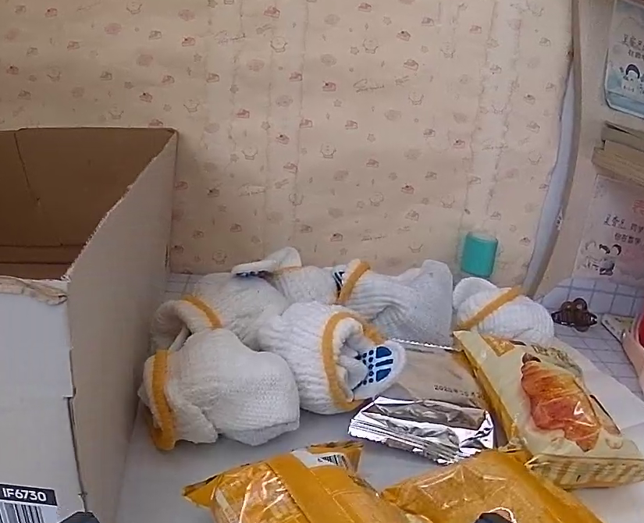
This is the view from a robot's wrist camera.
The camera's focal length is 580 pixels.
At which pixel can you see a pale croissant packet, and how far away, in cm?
x=556, y=410, 25.9 cm
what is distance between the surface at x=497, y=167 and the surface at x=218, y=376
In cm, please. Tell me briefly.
Just about 31.0 cm.
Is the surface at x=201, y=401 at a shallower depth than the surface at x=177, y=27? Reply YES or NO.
YES
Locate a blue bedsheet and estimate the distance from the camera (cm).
I'd need a view that shows the blue bedsheet, and this one doesn't.
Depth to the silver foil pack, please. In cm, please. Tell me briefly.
The silver foil pack sits about 27.9 cm away.
